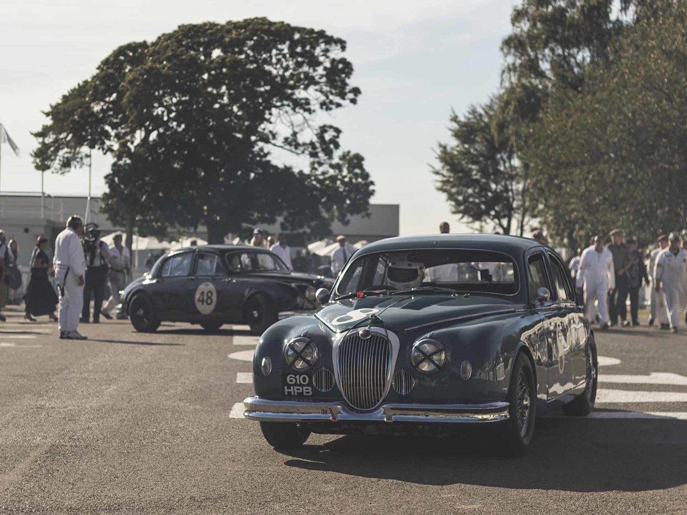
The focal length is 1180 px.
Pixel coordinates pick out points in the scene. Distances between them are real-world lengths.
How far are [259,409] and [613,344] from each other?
1238cm

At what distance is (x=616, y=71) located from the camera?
145 ft

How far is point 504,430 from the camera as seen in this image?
7648 mm

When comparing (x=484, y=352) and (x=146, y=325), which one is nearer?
(x=484, y=352)

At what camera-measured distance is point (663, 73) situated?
39.9 metres

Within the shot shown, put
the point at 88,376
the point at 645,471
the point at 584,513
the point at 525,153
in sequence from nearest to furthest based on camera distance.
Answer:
the point at 584,513
the point at 645,471
the point at 88,376
the point at 525,153

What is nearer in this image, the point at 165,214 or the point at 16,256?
the point at 16,256

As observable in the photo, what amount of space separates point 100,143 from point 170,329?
3047 cm

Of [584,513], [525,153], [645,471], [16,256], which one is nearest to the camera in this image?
[584,513]

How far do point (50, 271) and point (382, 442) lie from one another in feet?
57.0

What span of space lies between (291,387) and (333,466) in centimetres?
62

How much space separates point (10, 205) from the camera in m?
61.5

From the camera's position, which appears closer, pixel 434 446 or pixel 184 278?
pixel 434 446

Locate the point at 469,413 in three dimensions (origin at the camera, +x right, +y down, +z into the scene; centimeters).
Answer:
(78, 97, 734)

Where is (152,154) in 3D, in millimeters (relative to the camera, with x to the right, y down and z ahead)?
(-7998, -4309, 49395)

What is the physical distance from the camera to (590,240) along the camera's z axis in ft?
170

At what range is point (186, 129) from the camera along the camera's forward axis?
49.5 meters

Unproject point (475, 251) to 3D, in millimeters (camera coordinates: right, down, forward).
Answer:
(1020, -48, 9116)

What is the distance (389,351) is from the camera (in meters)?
7.55

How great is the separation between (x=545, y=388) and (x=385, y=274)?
1.52 meters

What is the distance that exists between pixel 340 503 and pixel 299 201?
2058 inches

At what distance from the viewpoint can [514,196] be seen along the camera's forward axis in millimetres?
70897

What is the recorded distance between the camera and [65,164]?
52149 mm
